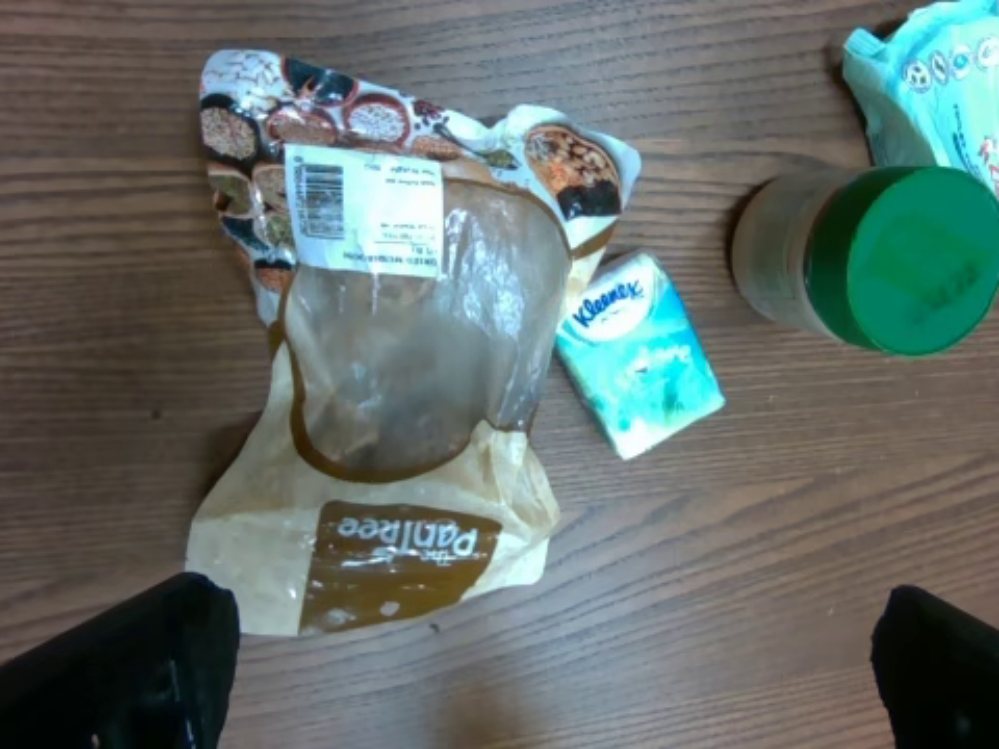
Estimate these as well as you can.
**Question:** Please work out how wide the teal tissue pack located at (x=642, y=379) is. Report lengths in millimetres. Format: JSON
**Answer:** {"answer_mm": 53}

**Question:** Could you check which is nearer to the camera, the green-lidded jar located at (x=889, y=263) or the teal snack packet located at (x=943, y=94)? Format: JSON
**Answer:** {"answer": "green-lidded jar"}

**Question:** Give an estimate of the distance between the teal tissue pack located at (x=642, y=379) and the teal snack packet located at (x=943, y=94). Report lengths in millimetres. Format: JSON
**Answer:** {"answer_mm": 175}

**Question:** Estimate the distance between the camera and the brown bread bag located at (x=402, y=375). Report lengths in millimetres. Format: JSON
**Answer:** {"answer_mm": 255}

